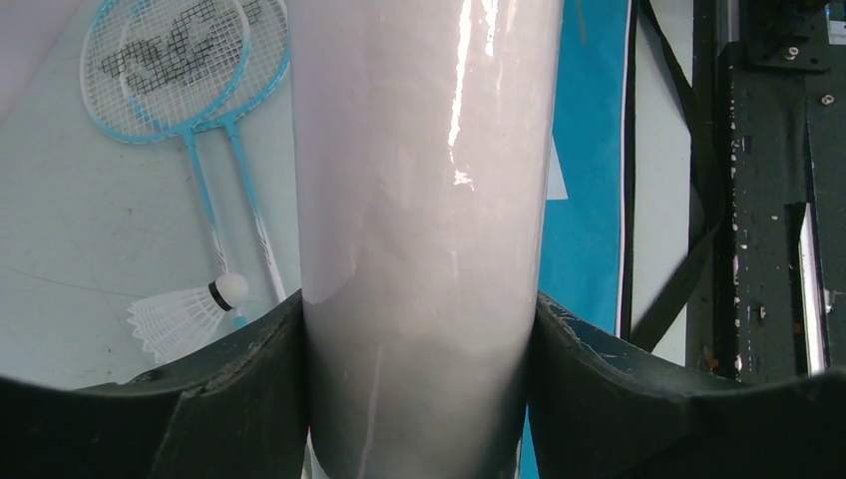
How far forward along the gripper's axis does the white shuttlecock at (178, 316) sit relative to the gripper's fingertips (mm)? 78
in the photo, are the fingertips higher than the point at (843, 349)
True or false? true
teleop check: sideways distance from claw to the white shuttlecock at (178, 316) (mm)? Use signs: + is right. -182
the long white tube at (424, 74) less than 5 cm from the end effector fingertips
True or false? false
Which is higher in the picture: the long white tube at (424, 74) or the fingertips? the long white tube at (424, 74)
